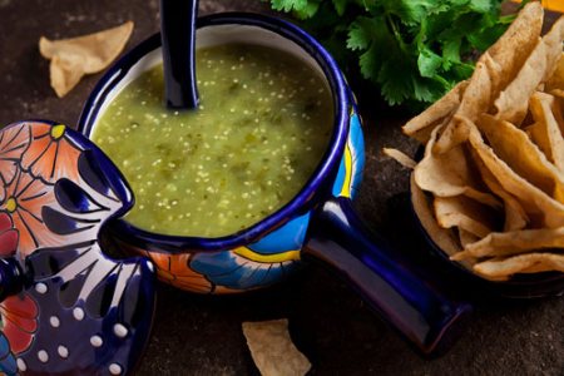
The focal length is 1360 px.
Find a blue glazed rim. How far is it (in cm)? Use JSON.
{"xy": [311, 186], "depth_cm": 61.4}
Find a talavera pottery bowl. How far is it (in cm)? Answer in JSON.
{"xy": [293, 221], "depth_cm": 61.4}
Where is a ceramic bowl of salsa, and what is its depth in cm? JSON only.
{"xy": [256, 174], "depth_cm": 63.0}
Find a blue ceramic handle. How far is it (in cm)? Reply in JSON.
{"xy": [385, 278], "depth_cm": 60.6}
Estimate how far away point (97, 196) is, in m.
0.600
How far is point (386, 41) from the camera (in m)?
0.711
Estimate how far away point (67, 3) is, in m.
0.836
